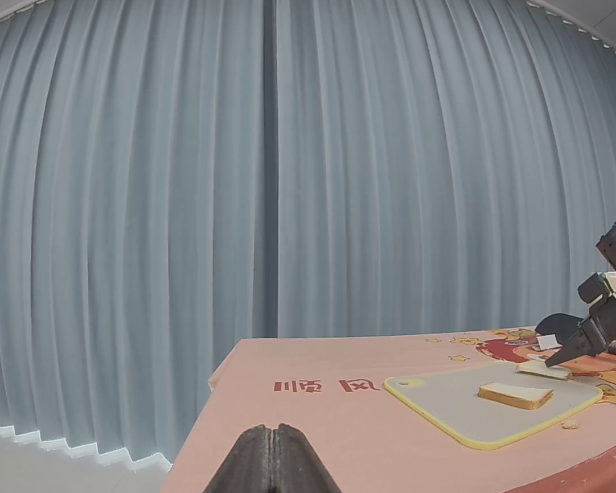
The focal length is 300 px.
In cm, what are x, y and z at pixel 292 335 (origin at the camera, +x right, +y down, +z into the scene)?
(-5.9, 35.7, 116.4)

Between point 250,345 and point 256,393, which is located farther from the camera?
point 250,345

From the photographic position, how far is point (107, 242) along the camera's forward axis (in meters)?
1.156

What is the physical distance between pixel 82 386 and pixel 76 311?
1.221 ft

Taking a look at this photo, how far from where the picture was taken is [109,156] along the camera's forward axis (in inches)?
46.97

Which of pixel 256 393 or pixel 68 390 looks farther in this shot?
pixel 68 390

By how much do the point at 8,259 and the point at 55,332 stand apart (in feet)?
1.596

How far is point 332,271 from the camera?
3.985 feet

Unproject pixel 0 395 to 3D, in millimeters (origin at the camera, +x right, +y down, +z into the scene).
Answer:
(-1692, 796, 982)

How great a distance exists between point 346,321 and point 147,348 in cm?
88.6

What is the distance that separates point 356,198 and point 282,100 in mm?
532

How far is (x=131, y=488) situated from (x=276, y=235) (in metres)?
1.266

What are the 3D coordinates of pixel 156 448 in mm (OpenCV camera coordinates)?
(-712, 971, 1113)

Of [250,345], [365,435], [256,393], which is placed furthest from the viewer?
[250,345]

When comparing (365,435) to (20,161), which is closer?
(365,435)

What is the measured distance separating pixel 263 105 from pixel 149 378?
1.327 meters

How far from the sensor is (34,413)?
1.017m

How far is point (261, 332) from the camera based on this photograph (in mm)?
1167

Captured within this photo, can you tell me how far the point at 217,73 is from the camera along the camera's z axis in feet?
4.097

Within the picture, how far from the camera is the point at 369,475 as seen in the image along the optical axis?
0.615 feet

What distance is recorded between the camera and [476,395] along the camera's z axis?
1.059 ft

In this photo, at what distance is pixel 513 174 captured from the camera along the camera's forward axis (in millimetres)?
1389

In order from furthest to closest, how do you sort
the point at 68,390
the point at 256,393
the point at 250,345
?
the point at 68,390 → the point at 250,345 → the point at 256,393
